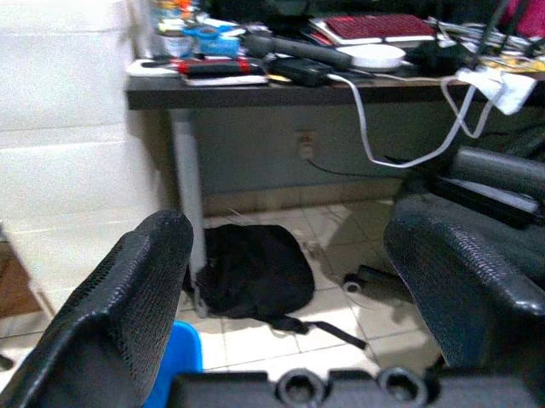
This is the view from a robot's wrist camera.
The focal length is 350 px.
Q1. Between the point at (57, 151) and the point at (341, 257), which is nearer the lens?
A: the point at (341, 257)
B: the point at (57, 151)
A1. B

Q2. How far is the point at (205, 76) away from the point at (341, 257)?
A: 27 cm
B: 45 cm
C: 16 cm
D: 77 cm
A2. D

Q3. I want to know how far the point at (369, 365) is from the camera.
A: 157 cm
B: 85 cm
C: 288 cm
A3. B

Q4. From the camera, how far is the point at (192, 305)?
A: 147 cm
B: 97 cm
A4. B

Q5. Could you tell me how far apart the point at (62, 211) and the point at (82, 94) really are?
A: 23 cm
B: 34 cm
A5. A

